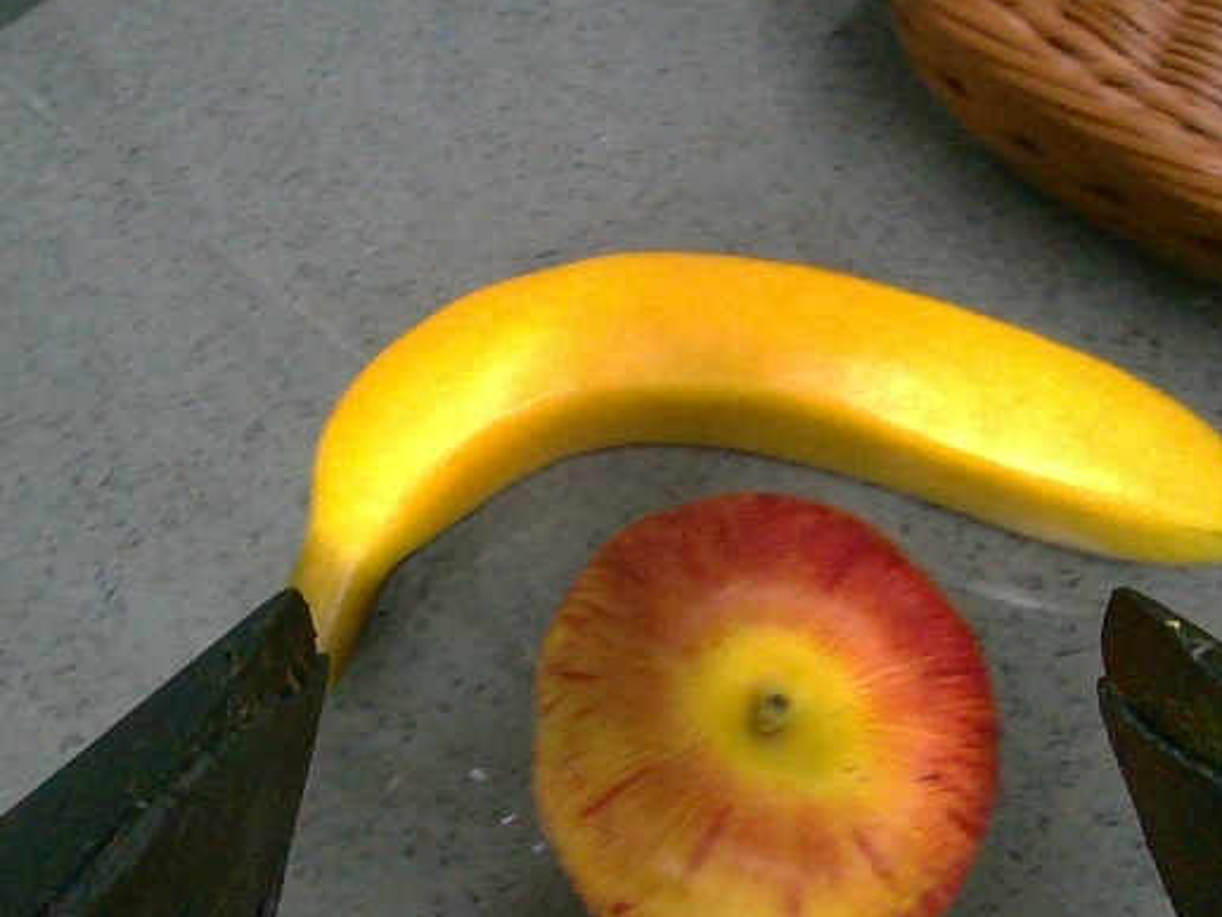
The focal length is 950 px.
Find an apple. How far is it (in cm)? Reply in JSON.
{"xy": [766, 747], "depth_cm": 12.4}
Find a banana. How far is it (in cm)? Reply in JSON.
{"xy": [839, 373], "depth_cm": 18.0}
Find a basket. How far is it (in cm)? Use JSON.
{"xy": [1140, 29], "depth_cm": 24.1}
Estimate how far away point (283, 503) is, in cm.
21.7
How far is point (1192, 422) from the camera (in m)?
0.175
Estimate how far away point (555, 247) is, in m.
0.244
